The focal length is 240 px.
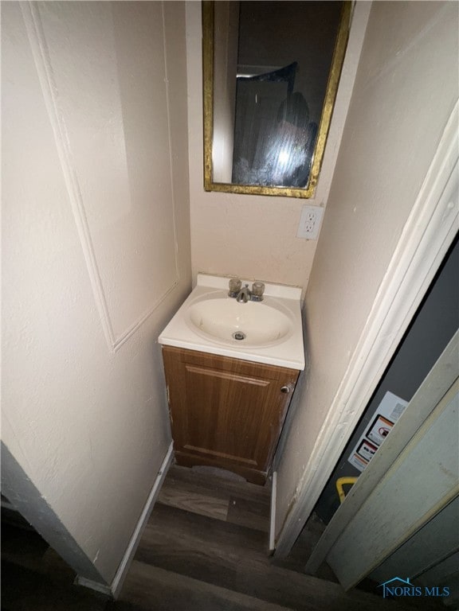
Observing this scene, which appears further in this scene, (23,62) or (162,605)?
(162,605)

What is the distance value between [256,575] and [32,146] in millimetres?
1520

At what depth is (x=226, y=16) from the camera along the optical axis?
79 cm

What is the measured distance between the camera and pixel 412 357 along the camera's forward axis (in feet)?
2.06

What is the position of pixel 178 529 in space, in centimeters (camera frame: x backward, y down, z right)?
(-105, 100, -23)

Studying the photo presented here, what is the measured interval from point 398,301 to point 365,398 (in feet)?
0.79

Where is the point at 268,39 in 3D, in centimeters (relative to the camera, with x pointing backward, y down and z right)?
(-79, -89, 13)

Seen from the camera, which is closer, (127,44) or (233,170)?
(127,44)

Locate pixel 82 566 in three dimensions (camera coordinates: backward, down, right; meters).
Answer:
(-0.75, 0.84, -0.47)

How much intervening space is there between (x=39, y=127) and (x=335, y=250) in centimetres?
76

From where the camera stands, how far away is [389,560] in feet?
2.62

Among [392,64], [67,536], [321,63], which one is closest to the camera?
[392,64]

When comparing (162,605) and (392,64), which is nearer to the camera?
(392,64)

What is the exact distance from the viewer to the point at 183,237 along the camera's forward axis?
106cm

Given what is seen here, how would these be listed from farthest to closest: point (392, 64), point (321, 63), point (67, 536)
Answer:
point (321, 63) → point (67, 536) → point (392, 64)

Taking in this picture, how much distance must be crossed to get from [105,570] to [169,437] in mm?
497

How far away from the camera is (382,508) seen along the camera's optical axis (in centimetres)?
63

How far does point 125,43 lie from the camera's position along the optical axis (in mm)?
542

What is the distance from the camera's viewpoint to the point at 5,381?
0.37m

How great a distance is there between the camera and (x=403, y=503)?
586mm

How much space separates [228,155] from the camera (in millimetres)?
962

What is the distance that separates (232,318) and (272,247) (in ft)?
1.25

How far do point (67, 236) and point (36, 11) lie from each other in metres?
0.32
